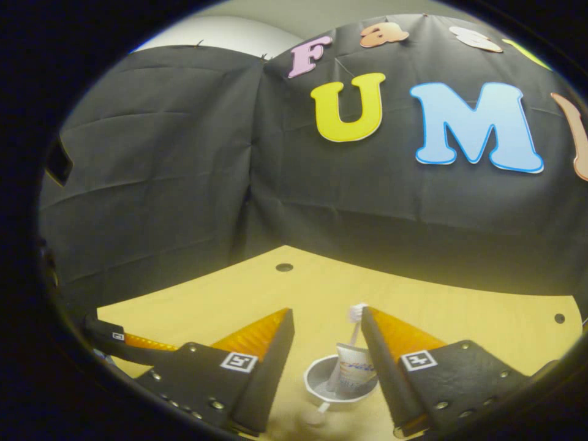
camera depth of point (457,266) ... 393 mm
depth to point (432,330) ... 266 mm
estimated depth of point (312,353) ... 270 mm
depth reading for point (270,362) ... 71 mm
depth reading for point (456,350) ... 44 mm
